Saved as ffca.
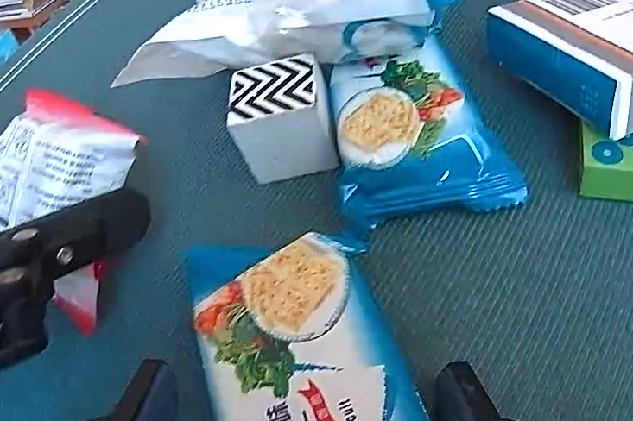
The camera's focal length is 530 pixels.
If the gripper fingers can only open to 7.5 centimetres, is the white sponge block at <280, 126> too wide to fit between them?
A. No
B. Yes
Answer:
A
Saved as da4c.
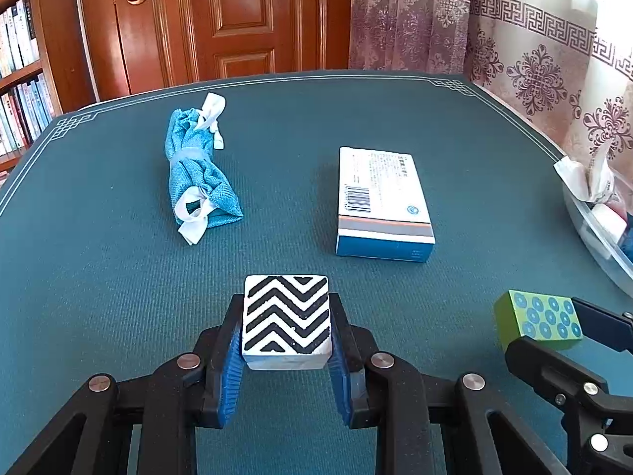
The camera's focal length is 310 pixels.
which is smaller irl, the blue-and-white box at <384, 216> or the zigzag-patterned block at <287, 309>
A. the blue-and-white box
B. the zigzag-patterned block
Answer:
B
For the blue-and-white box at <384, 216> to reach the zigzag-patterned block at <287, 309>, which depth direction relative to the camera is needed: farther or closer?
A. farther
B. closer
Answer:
B
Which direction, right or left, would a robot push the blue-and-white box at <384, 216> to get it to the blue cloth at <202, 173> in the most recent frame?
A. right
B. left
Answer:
B
